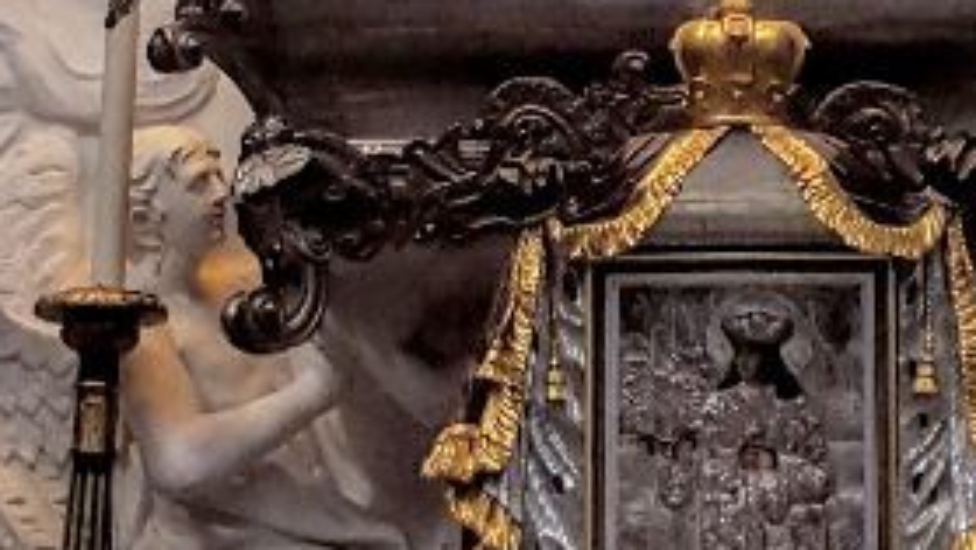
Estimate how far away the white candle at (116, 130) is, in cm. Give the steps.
Endpoints: (125, 6), (108, 293)
True size ≈ 39.5 cm
Size in pixels = √((125 - 108)² + (293 - 6)²) = 288 px
Focal length ≈ 4660 px
Depth = focal length · true size / size in pixels = 4660 · 39.5 / 288 = 639.1 cm
